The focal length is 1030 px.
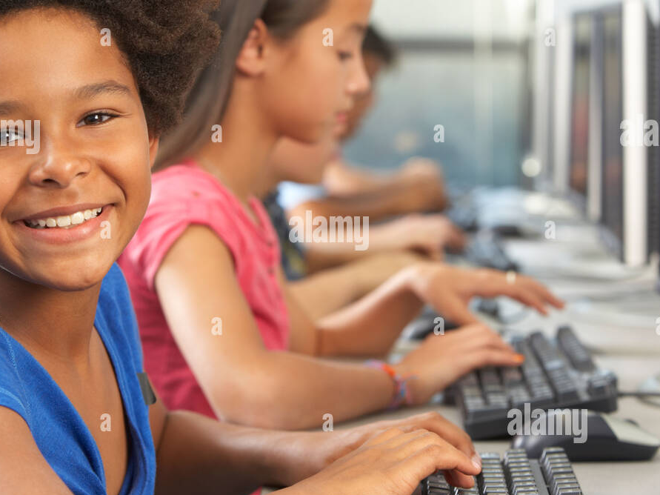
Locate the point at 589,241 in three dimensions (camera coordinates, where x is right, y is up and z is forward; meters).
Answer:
(0.65, 0.02, 2.60)

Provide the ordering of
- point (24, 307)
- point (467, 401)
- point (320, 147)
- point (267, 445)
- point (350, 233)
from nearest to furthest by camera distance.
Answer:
point (24, 307) < point (267, 445) < point (467, 401) < point (320, 147) < point (350, 233)

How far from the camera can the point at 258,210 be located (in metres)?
1.49

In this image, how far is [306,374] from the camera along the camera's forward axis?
3.85ft

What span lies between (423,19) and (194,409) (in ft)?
12.2

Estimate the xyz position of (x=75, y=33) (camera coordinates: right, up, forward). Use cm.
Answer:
(-20, 16, 80)

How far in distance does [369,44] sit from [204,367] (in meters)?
1.61

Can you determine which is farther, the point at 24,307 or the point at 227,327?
the point at 227,327

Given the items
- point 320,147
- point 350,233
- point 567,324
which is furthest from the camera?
point 350,233

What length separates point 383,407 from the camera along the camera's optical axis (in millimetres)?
1245

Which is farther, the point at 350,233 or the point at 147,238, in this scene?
the point at 350,233

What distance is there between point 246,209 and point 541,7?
3.10 m

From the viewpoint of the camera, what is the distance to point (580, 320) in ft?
5.70

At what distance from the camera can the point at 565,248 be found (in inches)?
98.9

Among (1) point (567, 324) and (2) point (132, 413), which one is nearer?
(2) point (132, 413)

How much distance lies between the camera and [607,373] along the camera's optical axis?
3.95 feet

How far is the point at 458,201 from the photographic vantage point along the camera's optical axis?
131 inches

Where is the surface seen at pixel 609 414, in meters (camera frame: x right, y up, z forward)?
(0.31, -0.18, 1.13)

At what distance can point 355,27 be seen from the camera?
1435mm

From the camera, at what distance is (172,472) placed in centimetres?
105

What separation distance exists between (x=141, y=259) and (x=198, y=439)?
252 mm

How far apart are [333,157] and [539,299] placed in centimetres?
196

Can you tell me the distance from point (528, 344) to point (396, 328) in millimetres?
270
